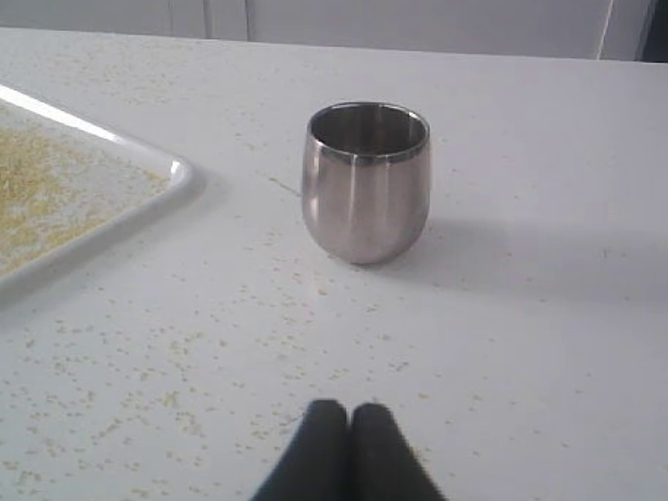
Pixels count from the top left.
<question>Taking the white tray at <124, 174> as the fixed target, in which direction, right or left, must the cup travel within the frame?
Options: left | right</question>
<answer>left</answer>
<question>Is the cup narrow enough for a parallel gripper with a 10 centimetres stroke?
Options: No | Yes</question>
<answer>Yes</answer>
